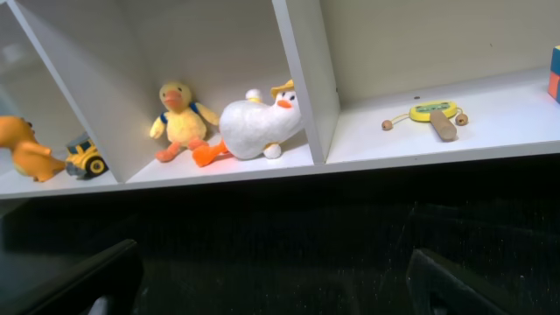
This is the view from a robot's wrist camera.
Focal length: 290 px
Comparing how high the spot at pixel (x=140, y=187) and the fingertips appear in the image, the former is higher.
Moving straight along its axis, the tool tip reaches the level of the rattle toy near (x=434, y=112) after 26.1 centimeters.
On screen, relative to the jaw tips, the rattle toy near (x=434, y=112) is higher.
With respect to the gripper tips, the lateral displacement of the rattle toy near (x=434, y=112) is 18.4 centimeters to the right.
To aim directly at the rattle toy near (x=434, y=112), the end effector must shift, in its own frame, down.
